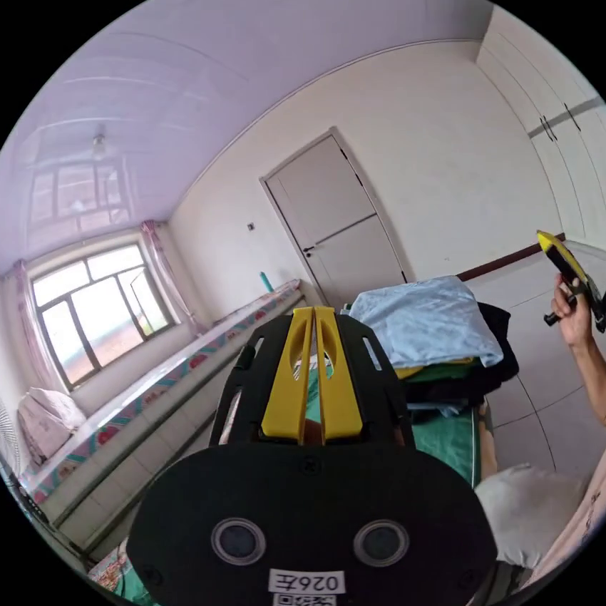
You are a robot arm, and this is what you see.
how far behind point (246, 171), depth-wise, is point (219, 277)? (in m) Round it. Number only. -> 1.2
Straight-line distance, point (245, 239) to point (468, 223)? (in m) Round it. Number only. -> 4.0
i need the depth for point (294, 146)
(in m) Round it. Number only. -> 2.9
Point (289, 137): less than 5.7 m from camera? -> yes
